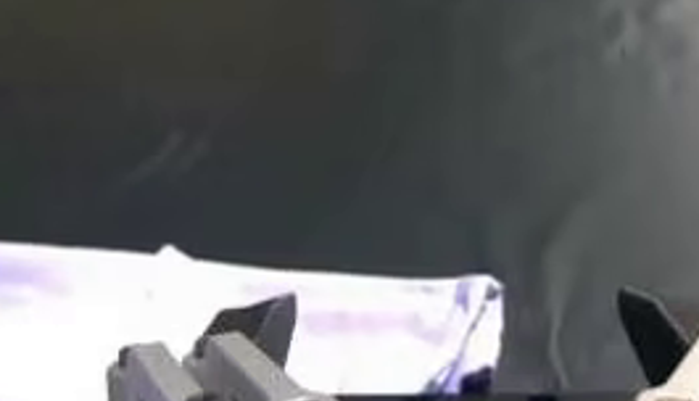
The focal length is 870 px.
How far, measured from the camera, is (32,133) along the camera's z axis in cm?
50.0

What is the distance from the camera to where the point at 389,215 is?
15.52 inches

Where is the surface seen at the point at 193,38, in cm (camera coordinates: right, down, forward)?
(-9.9, -10.5, 56.2)

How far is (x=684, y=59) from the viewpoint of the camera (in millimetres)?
451

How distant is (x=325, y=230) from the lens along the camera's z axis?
1.290 feet

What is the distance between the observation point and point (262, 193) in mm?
422

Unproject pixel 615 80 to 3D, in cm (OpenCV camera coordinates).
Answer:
(14.2, -6.4, 44.8)

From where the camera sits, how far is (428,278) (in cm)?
35.8

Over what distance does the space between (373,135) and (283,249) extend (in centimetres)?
8.9

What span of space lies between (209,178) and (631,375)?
0.227 metres

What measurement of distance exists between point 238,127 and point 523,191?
16.3 centimetres

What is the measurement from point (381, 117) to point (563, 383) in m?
0.194

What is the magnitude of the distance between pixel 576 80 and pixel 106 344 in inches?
10.53

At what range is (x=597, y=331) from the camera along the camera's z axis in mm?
322

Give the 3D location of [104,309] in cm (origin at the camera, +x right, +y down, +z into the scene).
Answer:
(-9.6, 4.2, 36.0)

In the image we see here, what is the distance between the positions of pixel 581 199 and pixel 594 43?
0.139 m

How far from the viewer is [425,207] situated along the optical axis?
393 millimetres

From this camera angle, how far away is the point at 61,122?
50.6cm
